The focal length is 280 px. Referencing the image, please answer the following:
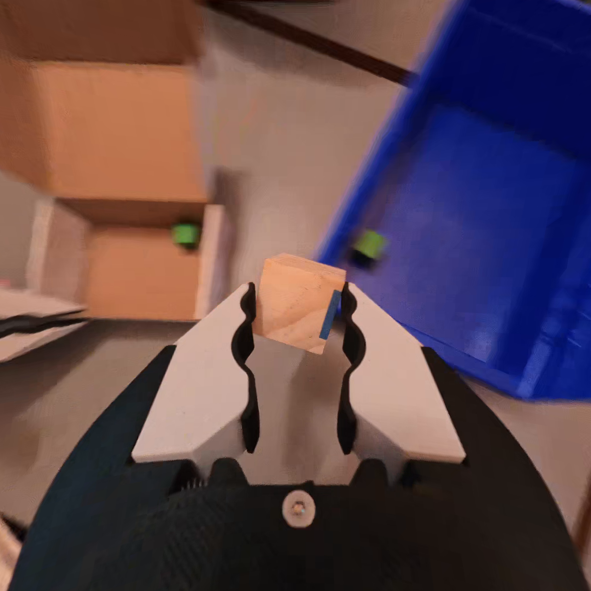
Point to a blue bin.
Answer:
[503, 250]

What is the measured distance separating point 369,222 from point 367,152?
8.4 cm

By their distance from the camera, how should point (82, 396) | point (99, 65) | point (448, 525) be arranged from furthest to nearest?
point (82, 396) → point (99, 65) → point (448, 525)

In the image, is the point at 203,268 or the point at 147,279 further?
the point at 147,279

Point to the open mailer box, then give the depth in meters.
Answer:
[135,272], 0.305 meters

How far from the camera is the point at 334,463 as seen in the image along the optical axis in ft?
0.89

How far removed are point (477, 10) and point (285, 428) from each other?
0.41 meters

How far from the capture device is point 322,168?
32.5 cm

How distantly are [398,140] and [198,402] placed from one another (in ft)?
1.06

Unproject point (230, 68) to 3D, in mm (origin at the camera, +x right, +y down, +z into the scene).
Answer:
(-75, -263, 348)

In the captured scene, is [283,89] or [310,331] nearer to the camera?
[310,331]

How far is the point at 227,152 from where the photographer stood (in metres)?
0.33

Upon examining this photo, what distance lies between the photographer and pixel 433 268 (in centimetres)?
30.0

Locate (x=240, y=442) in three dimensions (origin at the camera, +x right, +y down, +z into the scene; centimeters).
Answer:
(-1.4, 3.8, 7.1)

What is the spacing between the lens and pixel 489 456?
5.9cm

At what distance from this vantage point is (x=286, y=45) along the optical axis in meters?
0.35

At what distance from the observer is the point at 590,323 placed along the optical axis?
0.21 meters

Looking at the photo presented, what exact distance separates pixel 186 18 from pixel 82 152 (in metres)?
0.14

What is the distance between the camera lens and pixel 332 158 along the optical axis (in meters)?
0.33
